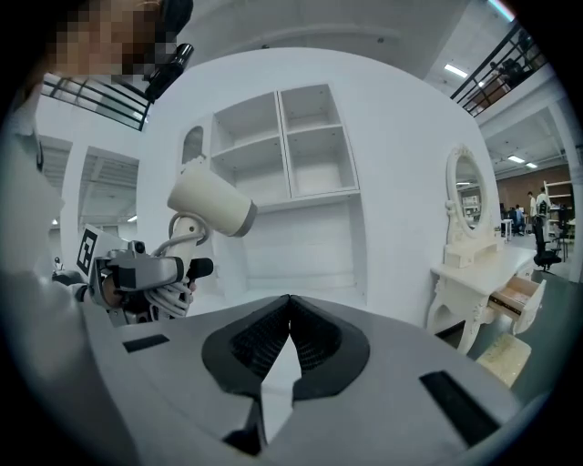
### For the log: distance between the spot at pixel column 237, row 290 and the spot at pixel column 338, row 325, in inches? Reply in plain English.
It's about 33.0 inches.

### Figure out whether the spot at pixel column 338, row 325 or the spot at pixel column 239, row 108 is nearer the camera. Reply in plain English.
The spot at pixel column 338, row 325 is in front.

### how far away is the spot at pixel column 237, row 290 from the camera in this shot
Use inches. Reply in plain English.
It's about 29.9 inches away.

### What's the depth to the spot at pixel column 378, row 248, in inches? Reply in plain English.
The depth is 28.6 inches.

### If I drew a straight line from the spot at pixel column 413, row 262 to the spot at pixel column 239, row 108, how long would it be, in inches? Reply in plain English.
Roughly 56.4 inches.

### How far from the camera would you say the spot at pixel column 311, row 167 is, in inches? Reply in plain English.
About 31.1 inches.

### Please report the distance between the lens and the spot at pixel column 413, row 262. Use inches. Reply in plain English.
Its depth is about 27.0 inches.

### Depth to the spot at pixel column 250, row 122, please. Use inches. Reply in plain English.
The camera is 30.5 inches from the spot at pixel column 250, row 122.

